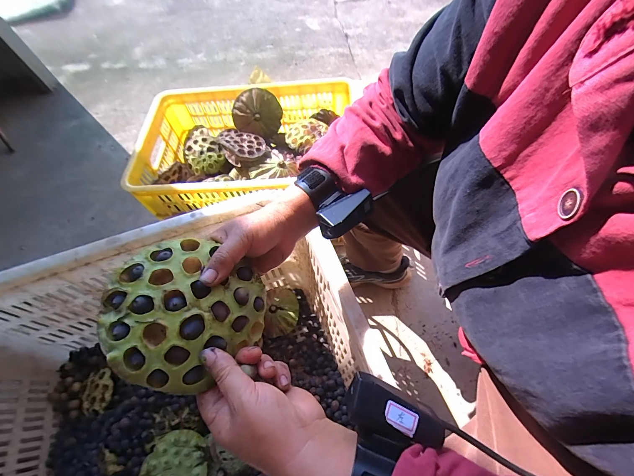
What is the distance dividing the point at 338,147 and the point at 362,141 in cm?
2.9

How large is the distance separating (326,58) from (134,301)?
4.927 feet

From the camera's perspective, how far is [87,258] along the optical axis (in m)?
0.471

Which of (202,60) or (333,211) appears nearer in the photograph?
(333,211)

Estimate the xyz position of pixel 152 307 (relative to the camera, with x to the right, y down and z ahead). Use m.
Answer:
(-0.140, 0.059, 0.238)

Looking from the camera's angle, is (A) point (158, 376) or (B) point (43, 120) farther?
(B) point (43, 120)

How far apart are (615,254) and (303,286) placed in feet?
2.187

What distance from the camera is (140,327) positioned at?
9.12 inches

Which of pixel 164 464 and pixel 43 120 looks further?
pixel 43 120

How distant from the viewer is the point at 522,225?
203 mm

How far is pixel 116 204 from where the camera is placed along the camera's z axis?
98.4 centimetres

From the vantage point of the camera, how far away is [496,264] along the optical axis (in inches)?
9.17

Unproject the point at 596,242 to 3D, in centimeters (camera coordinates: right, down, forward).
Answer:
(16.2, 0.3, 16.2)

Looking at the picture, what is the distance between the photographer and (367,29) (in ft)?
4.905

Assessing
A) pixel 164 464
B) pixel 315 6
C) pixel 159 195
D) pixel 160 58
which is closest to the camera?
pixel 164 464

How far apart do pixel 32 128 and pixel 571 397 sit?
1.745m

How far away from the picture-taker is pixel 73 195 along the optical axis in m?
1.005

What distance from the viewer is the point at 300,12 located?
165.5 centimetres

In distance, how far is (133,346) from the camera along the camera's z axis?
0.745 ft

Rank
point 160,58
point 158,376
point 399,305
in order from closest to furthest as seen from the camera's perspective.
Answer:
point 158,376 < point 399,305 < point 160,58

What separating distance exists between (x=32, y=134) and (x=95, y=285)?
1.096 m

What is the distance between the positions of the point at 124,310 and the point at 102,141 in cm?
126.6

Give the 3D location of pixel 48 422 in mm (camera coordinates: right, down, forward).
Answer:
(-580, 398, 605)
